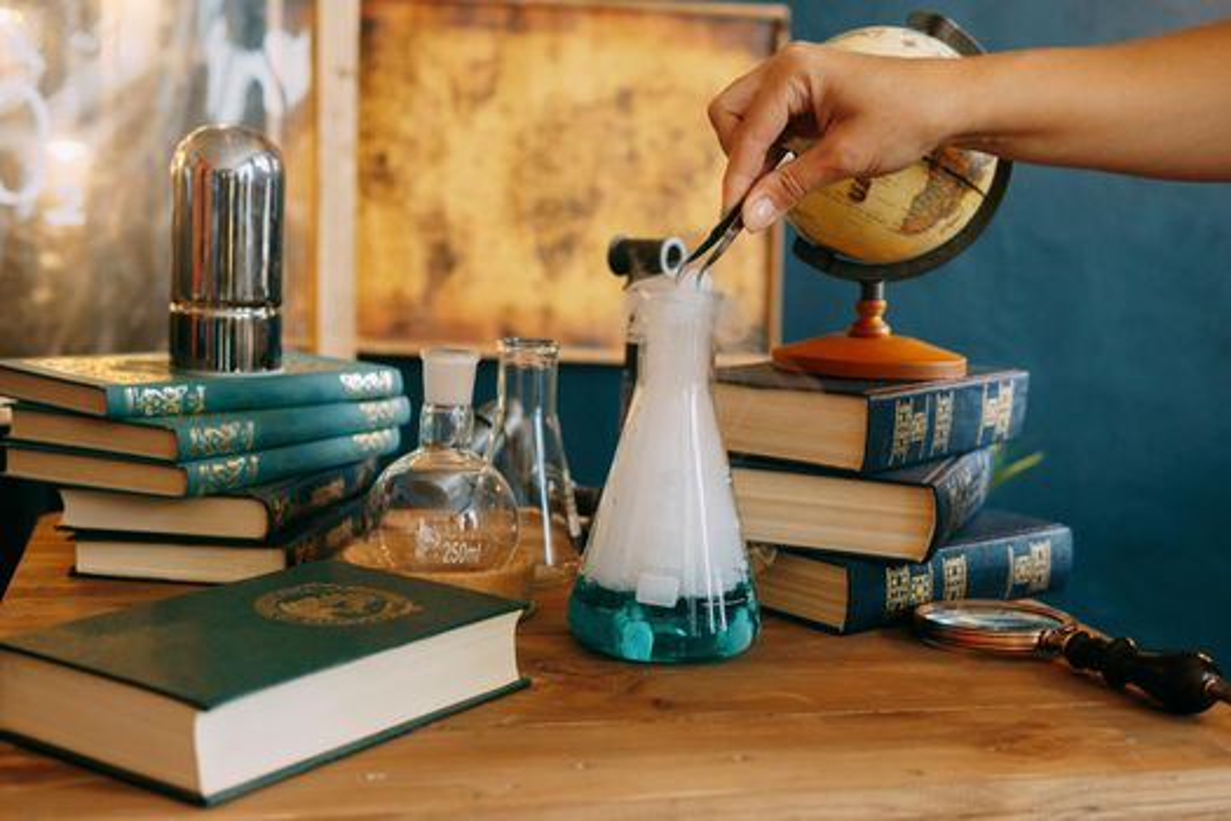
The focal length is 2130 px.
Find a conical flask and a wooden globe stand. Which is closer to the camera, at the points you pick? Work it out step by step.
Conical flask: at (667, 510), depth ≈ 103.5 cm
Wooden globe stand: at (875, 270), depth ≈ 123.9 cm
Depths: 103.5 < 123.9
Closer: conical flask
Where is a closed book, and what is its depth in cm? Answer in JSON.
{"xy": [207, 430], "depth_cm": 115.2}
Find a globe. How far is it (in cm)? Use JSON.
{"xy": [894, 228], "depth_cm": 119.6}
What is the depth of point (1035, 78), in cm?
107.8
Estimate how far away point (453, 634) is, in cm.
97.5
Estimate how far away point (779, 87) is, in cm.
109.4
